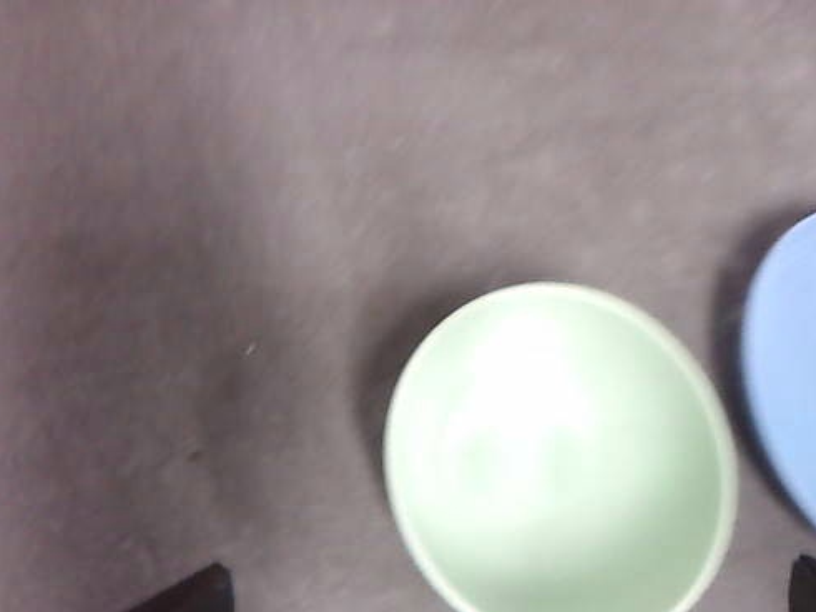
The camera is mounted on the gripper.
Q1. does the gripper need to shift left to line up with the green bowl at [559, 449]
(yes/no)
A1. No.

Q2. How far must the jaws travel forward to reach the level of the green bowl? Use a full sentence.
A2. The approach-axis offset between the TCP and the green bowl is 199 mm.

